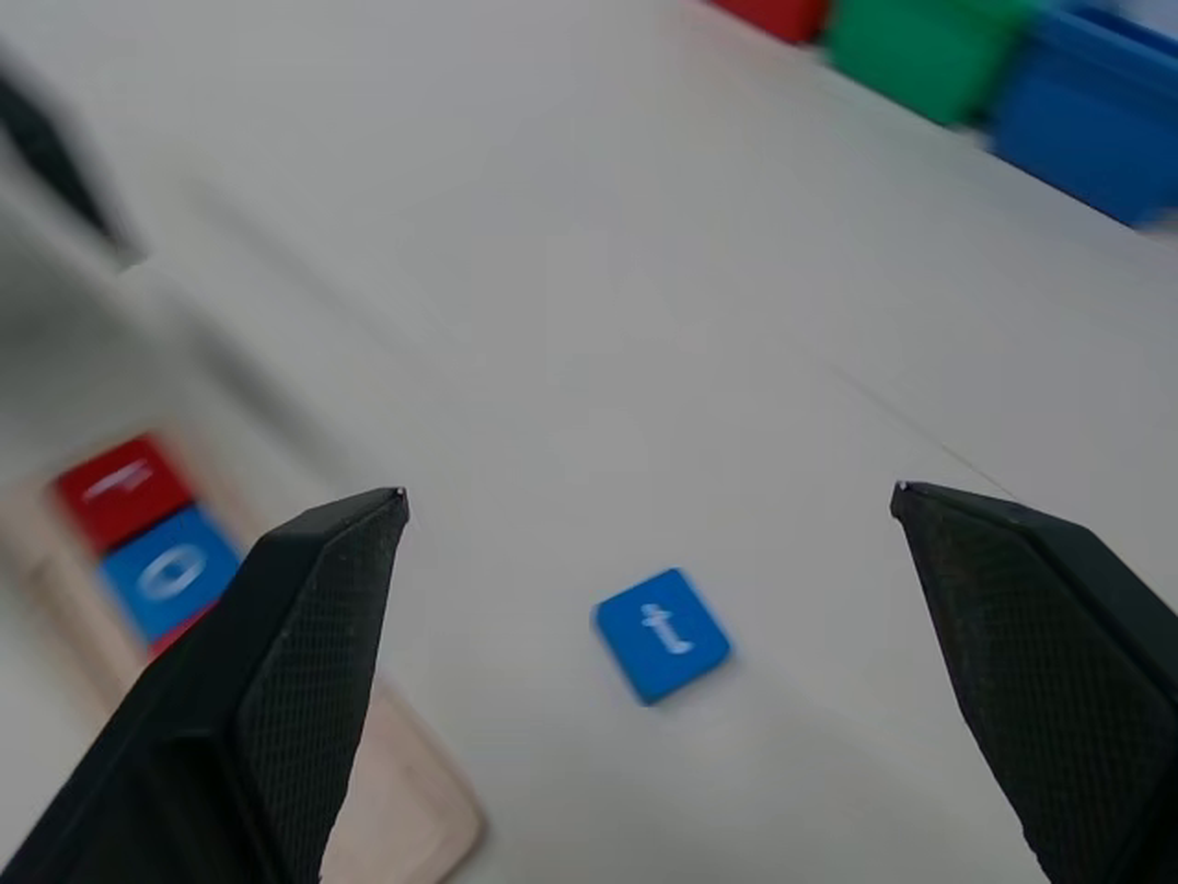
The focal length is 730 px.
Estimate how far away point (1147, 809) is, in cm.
6.0
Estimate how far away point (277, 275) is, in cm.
28.6
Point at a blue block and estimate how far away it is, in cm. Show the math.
Position in the image: (665, 639)
Edges: (635, 588), (691, 681)
Size in the image = sqrt((691 - 635)**2 + (681 - 588)**2) = 109 px
Actual size ~ 3.0 cm
Depth = focal length * actual size / size in the image = 730 * 3.0 / 109 = 20.1 cm
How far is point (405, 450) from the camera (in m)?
0.245
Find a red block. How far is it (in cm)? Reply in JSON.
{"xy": [120, 492], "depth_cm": 20.1}
